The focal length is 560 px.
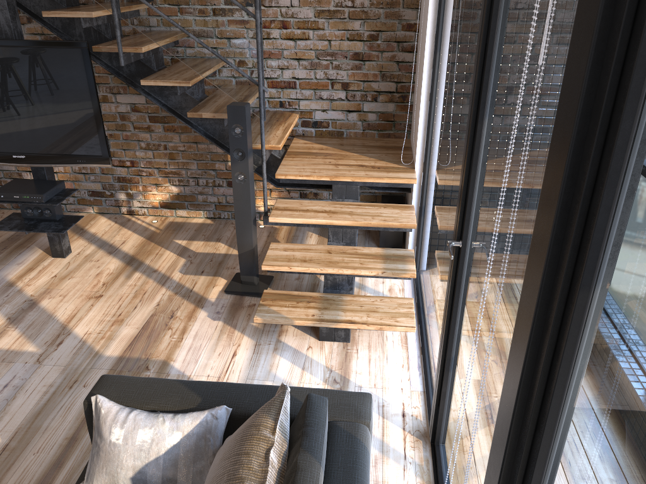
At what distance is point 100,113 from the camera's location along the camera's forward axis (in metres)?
3.38

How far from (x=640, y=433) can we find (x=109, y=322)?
10.3 feet

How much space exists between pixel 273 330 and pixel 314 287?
544 mm

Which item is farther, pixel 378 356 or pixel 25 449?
pixel 378 356

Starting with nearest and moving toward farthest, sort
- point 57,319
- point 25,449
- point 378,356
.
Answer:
point 25,449 < point 378,356 < point 57,319

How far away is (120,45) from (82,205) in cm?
202

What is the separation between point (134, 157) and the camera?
4.52 metres

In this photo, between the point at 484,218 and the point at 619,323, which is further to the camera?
the point at 484,218

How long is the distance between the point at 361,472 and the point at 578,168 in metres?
1.14

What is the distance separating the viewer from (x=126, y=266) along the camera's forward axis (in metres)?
3.95

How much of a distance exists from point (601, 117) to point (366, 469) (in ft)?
4.11

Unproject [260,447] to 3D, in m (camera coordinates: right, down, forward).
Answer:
(-0.18, 0.55, 1.57)

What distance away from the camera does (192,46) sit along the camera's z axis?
10.3ft

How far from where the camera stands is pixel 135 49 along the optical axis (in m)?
3.24

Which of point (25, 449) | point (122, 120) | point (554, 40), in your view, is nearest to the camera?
point (554, 40)

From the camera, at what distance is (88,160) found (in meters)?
3.54

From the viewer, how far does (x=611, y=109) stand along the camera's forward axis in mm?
779

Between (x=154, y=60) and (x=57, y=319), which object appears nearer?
(x=57, y=319)

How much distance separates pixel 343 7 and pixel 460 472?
10.3 feet

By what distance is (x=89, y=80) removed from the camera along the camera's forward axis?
10.8 ft

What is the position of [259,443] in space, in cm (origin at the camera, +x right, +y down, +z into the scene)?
(-18, 55, 158)

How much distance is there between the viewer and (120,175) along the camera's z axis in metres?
4.60

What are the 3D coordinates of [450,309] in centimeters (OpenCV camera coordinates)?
(50, 23, 218)
